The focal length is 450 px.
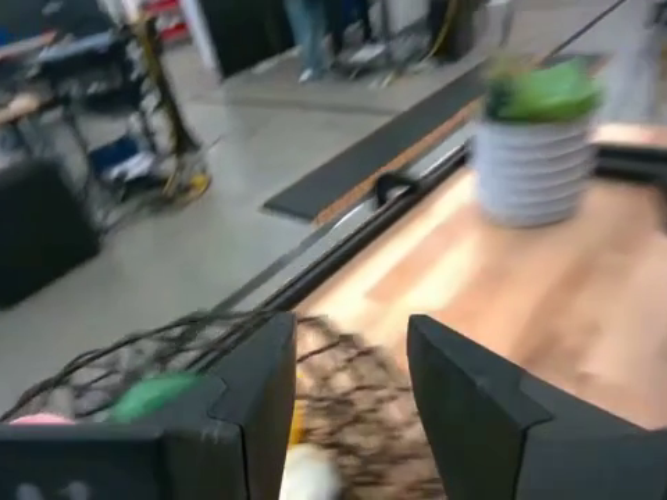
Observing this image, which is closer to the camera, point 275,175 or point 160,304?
point 160,304

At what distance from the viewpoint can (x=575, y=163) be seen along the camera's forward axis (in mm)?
504

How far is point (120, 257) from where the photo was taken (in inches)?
95.86

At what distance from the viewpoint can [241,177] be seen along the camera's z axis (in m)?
3.032

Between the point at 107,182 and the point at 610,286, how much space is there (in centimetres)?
334.1

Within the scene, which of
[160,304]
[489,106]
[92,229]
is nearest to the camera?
[489,106]

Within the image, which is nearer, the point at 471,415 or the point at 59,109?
the point at 471,415

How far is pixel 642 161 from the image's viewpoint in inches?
22.97

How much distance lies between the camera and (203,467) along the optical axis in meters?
0.043

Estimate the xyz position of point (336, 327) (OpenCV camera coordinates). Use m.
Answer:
(0.003, 0.079, 0.465)

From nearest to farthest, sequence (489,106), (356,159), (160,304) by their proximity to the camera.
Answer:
1. (489,106)
2. (160,304)
3. (356,159)

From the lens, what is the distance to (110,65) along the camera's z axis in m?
3.031

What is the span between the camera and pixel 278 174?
294.2 cm

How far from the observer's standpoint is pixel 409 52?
422.7cm

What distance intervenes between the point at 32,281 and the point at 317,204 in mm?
1545

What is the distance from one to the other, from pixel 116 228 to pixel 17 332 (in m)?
0.938

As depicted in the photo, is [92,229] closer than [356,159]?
Yes

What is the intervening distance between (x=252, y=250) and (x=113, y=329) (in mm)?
730

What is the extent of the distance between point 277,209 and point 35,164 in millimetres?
1249

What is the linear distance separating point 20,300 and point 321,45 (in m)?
3.651

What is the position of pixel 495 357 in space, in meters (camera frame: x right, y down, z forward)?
(0.029, 0.019, 0.081)

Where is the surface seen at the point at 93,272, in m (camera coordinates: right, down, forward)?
(-1.293, 0.123, 2.355)

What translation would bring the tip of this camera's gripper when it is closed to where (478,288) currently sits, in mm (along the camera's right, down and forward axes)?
(146, 20, 366)

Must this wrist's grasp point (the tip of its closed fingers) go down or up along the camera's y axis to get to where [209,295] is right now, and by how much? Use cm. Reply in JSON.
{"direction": "down", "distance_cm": 18.2}

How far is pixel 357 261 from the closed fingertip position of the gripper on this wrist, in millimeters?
448

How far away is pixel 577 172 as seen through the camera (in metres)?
0.513

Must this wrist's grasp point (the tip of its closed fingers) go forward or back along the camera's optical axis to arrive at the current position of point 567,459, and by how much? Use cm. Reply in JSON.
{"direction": "back", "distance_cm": 5.9}
